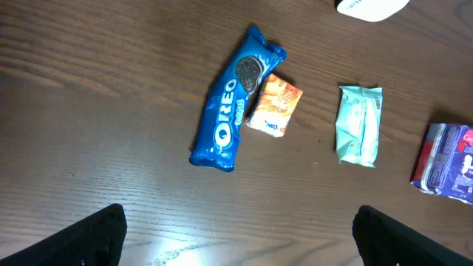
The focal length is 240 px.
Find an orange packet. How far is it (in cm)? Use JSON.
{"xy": [279, 95], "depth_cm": 31.4}
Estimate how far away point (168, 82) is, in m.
0.30
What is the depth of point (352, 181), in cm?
40.0
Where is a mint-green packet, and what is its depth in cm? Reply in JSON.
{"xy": [358, 119], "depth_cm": 35.9}
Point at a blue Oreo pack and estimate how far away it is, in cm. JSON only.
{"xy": [259, 58], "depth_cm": 30.2}
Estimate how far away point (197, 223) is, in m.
0.33
